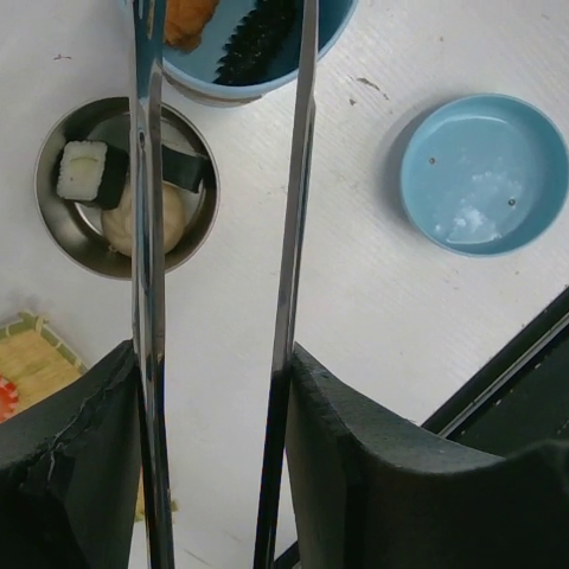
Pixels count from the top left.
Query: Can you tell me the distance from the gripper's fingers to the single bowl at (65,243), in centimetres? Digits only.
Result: 23.8
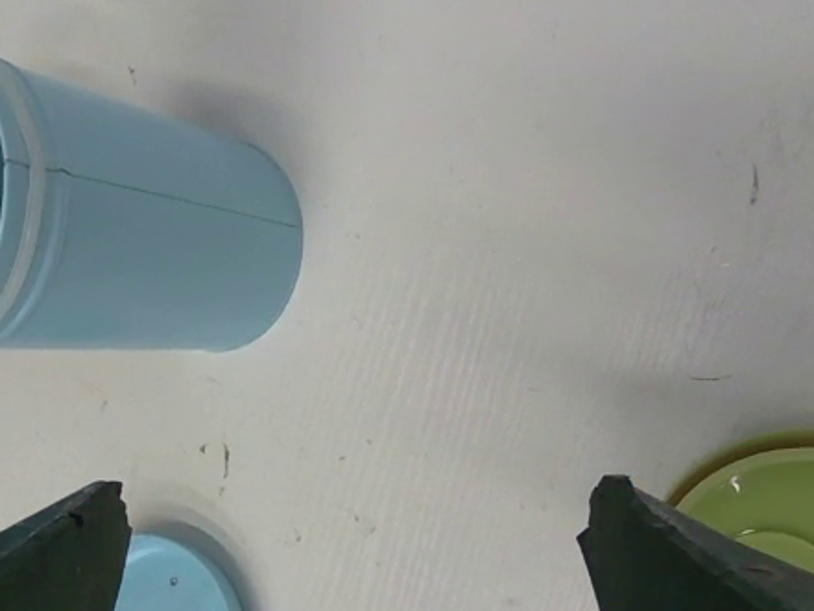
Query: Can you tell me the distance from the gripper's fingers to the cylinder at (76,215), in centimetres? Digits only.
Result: 16.8
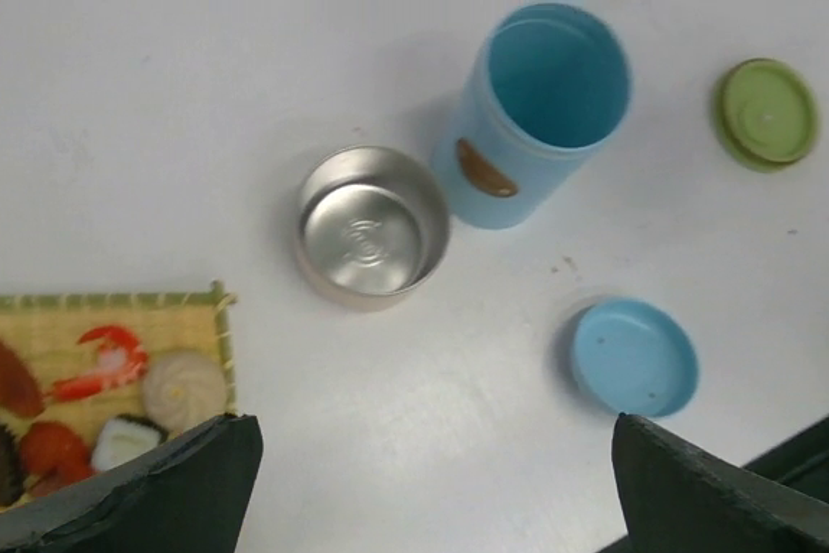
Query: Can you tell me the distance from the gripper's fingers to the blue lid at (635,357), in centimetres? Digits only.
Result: 43.6
